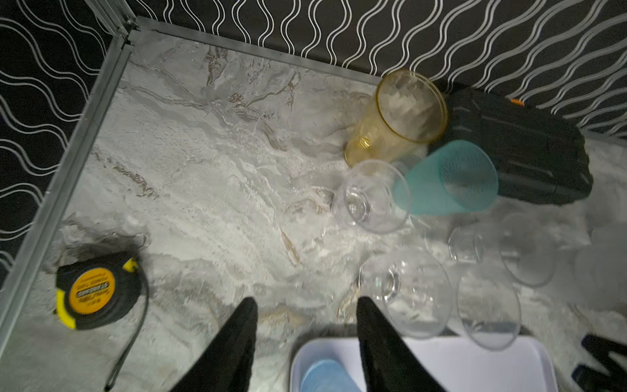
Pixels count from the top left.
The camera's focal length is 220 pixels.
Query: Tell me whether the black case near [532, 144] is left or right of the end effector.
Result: Right
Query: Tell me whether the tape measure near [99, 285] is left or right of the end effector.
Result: Left
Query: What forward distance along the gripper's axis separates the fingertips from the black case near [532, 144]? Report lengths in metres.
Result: 0.269 metres
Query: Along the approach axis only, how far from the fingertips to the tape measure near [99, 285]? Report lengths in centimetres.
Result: 10.2 centimetres
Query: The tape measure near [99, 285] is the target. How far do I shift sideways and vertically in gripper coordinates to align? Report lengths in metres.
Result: Left: 0.224 metres, then down: 0.108 metres
